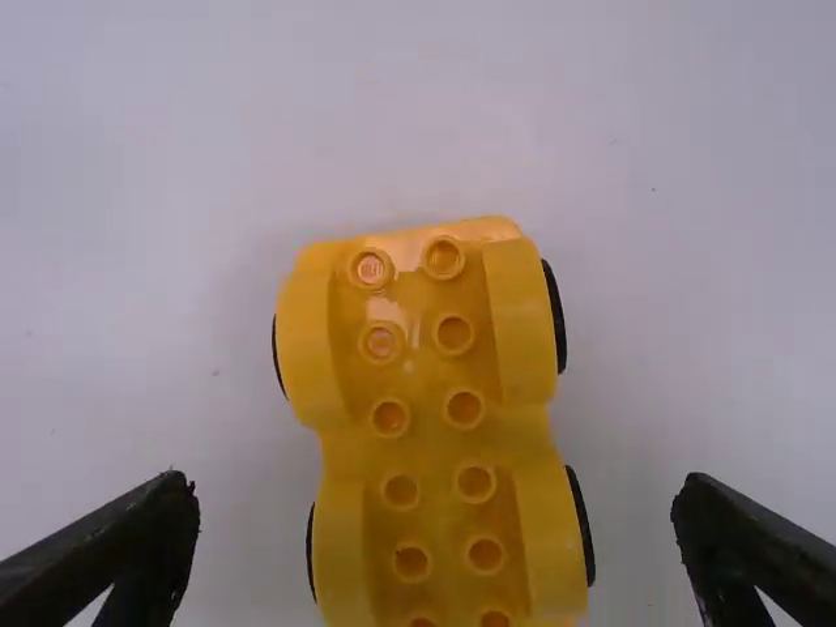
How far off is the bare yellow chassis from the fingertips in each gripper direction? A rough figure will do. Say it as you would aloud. One millimetre to the right, one millimetre up and fifteen millimetres forward.
